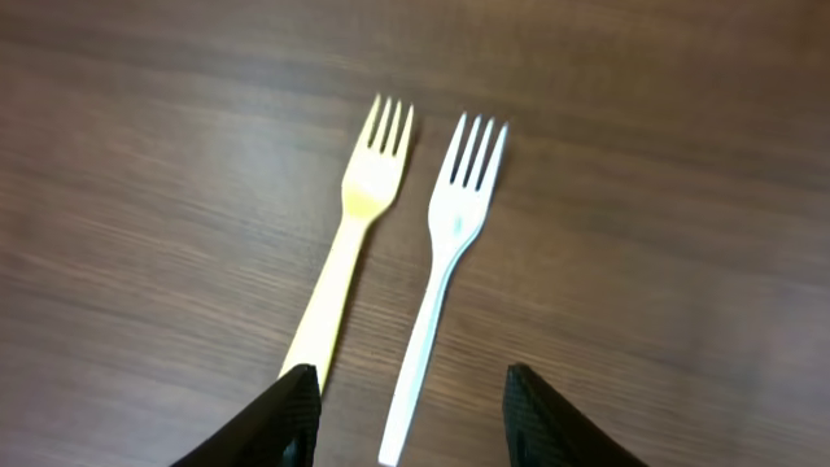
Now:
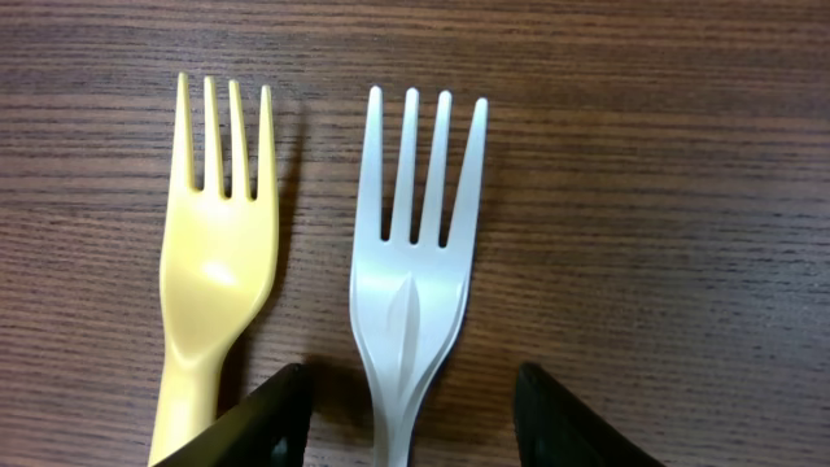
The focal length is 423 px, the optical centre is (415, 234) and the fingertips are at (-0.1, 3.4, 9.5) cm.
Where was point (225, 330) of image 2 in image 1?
[371, 213]
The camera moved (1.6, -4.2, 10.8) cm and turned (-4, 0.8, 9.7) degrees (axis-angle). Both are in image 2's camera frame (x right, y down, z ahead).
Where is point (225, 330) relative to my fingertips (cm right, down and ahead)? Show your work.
Match in image 1: (371, 213)
Lens distortion: small
Without the rotation = (371, 213) rotated by (4, -0.8, -9.7) degrees = (359, 192)
Disparity in y = 192 - 330 = -138 px
Pixels from centre = 192 - 234 = -42 px
Depth = (focal length * move down - pixels from centre * move ahead) / disparity = (423 * (-4.2) - (-42) * 10.8) / (-138) = (-1776.6 - (-453.6)) / (-138) = -1323 / (-138) = 9.6 cm
Right of the camera = (x - centre x) * depth / focal length = (225 - 415) * 9.6 / 423 = -4.3 cm
Down from the camera = (y - centre y) * depth / focal length = (330 - 234) * 9.6 / 423 = 2.2 cm
From the fingertips = (right, down, depth) - fingertips = (-4.3, 2.2, 9.6) - (-0.1, 3.4, 9.5) = (-4.2, -1.2, 0.1) cm
Between the fingers? maybe
